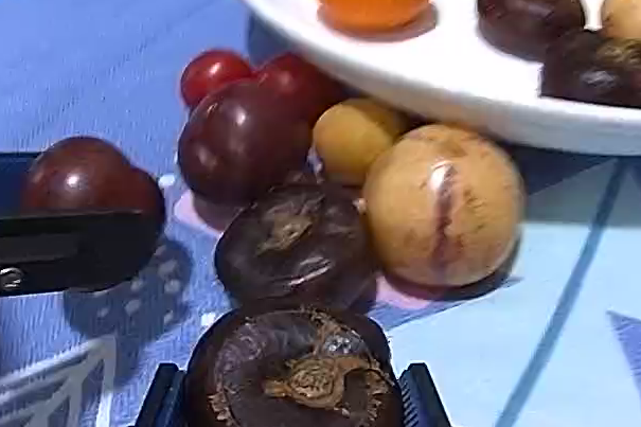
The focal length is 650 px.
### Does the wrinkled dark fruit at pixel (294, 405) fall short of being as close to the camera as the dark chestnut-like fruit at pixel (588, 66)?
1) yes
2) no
2) no

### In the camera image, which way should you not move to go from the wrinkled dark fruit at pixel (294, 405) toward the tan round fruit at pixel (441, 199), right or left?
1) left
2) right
1) left

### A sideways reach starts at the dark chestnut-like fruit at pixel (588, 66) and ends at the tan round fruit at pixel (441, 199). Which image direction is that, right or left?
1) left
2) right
1) left

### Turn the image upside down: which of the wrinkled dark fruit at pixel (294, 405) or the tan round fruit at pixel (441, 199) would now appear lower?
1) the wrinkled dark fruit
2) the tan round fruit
2) the tan round fruit

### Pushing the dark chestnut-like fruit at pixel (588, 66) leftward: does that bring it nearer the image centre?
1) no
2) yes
2) yes

